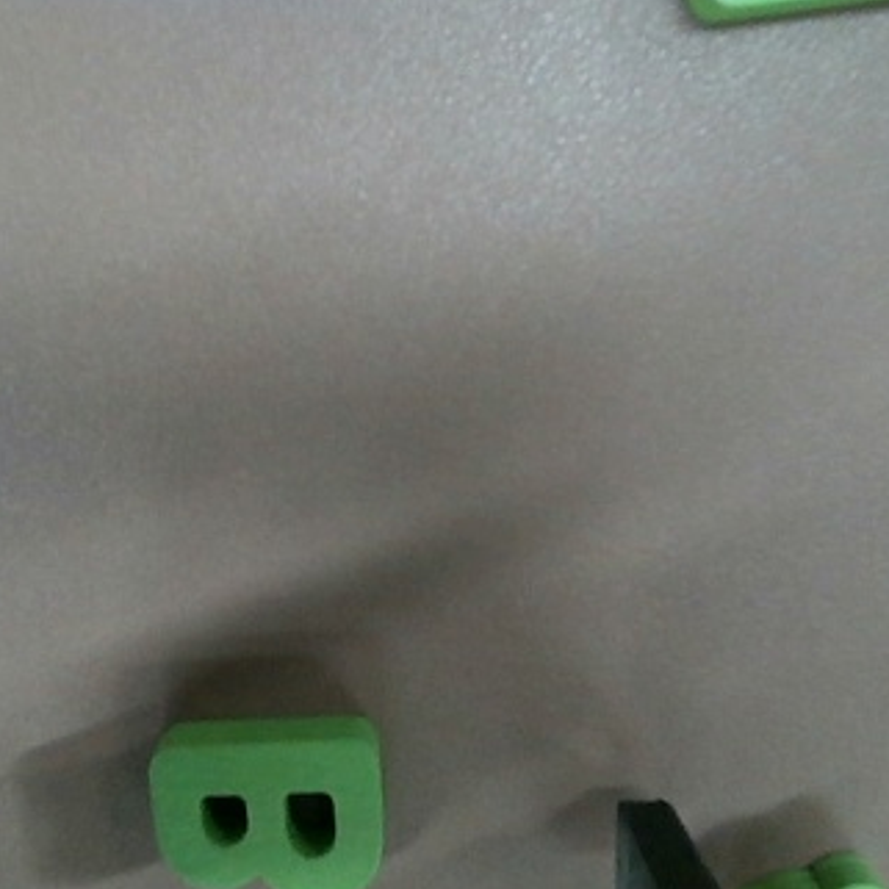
Query: How far away from the fingertips is the small green foam letter seen at x=272, y=801? Tell me briefly.
Result: 1.0 in, roughly.
